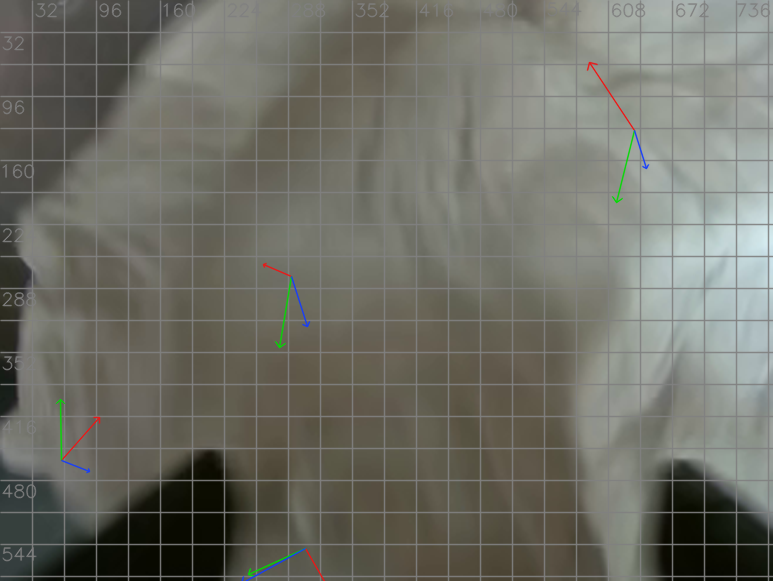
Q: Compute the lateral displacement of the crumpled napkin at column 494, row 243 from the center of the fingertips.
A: 0.008m right.
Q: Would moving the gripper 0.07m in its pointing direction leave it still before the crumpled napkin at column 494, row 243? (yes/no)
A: No.
